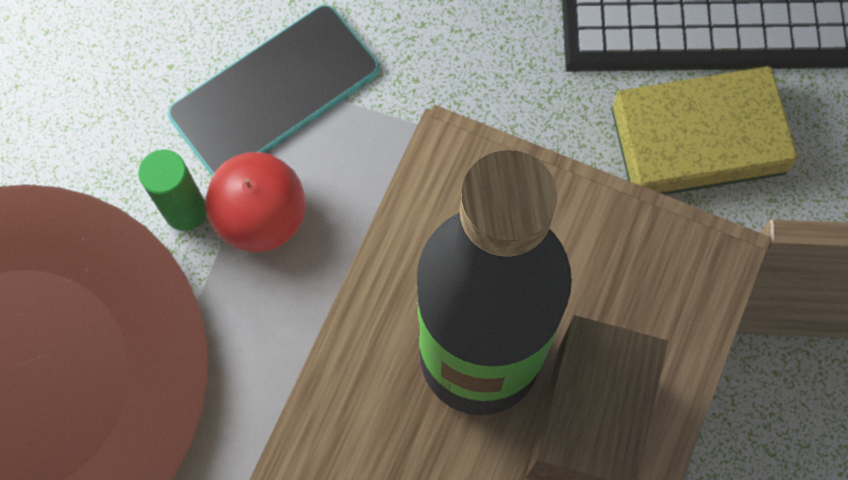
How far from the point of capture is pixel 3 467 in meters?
0.762

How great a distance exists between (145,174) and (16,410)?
17.9 cm

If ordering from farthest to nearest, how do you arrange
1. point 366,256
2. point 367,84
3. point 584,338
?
point 367,84
point 366,256
point 584,338

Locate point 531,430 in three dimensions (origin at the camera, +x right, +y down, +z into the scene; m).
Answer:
(0.052, 0.093, 0.578)

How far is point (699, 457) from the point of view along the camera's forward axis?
0.765 m

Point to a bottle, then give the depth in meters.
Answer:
(492, 286), 0.413 meters

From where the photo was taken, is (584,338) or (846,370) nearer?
(584,338)

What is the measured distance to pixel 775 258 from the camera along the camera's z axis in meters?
0.629

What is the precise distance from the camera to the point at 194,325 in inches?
30.40

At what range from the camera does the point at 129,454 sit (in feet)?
2.486

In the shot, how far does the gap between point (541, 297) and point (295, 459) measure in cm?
19.7

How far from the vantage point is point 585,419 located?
0.514 metres

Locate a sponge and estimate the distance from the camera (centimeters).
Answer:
(704,131), 80.5 centimeters

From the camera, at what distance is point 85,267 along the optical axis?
0.799 metres

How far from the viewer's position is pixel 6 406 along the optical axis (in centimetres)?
77.4

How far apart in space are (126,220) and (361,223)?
158mm

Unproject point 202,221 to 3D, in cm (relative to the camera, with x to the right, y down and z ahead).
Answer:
(-15.2, -1.3, 81.6)

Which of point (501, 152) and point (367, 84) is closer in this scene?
point (501, 152)

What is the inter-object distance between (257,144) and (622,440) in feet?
1.325
